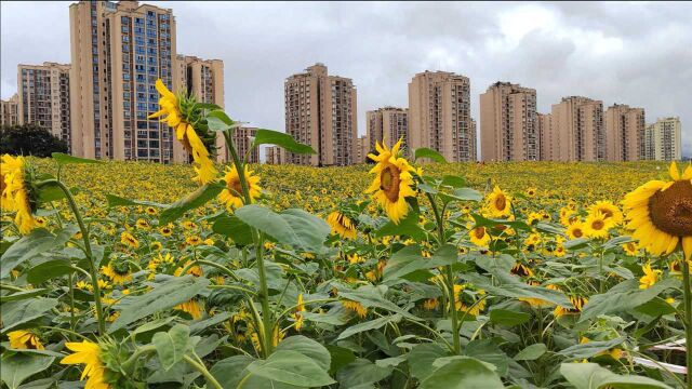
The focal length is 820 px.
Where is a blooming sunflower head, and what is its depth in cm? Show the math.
Position in the image: (391, 180)
Endpoints: (385, 145), (397, 223)
Span in pixels = √((397 − 385)² + (223 − 145)²) = 79 px
Physical span ≈ 20.7 cm
Distance = focal length × physical span ÷ span in pixels = 820 × 20.7 ÷ 79 = 214.9 cm
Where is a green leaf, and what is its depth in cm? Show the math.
Position in the image: (624, 297)
Endpoints: (582, 311), (678, 280)
Span in pixels = √((678 − 582)² + (311 − 280)²) = 101 px
Physical span ≈ 23.1 cm
Distance = focal length × physical span ÷ span in pixels = 820 × 23.1 ÷ 101 = 187.5 cm
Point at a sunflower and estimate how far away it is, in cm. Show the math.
Position in the image: (185, 134)
Endpoints: (156, 81), (212, 180)
Span in pixels = √((212 − 156)² + (180 − 81)²) = 114 px
Physical span ≈ 27.4 cm
Distance = focal length × physical span ÷ span in pixels = 820 × 27.4 ÷ 114 = 197.1 cm
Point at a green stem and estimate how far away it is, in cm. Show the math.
Position in the image: (87, 252)
Endpoints: (58, 180), (105, 332)
Span in pixels = √((105 − 58)² + (332 − 180)²) = 159 px
Physical span ≈ 39.2 cm
Distance = focal length × physical span ÷ span in pixels = 820 × 39.2 ÷ 159 = 202.2 cm
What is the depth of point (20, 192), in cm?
193.6
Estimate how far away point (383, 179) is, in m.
2.179
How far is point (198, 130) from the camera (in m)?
1.965
